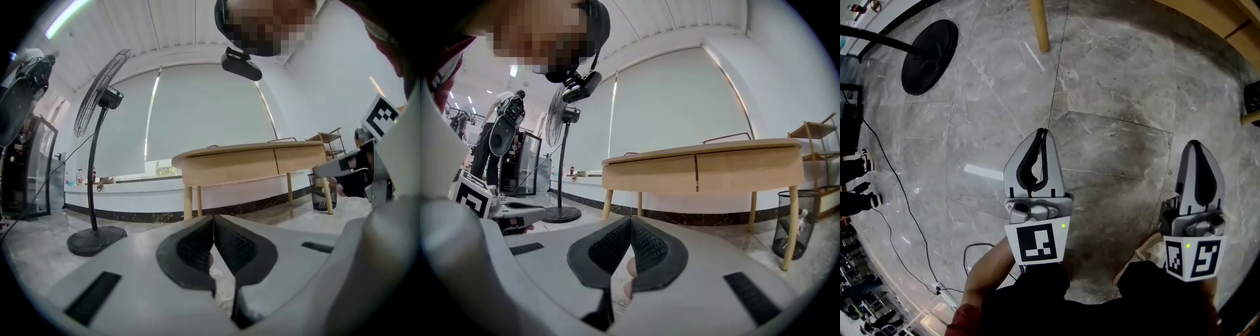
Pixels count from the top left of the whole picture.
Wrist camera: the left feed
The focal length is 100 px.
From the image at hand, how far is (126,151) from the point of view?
40.76 inches

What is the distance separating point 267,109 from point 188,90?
1247 millimetres

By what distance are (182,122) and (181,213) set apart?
39.99 inches

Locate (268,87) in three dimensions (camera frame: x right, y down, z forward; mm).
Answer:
(912, -1273, 1166)

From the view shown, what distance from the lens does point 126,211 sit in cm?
74.7

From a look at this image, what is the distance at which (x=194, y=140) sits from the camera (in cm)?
111.2

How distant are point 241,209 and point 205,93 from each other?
1565 mm

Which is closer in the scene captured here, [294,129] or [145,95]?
[294,129]

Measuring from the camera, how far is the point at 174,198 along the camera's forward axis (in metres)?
0.809

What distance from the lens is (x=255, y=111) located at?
4.150ft

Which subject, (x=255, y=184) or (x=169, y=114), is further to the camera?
(x=169, y=114)

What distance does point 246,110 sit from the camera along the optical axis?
124.8 centimetres

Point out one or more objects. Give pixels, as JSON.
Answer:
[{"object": "standing fan", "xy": [92, 163]}]

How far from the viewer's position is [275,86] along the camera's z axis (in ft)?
3.840

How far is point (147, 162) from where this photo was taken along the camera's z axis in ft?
3.394

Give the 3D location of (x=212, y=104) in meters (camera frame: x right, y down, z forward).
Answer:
(0.019, -0.872, 1.218)

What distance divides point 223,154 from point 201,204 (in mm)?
588

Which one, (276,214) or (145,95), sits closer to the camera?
(276,214)
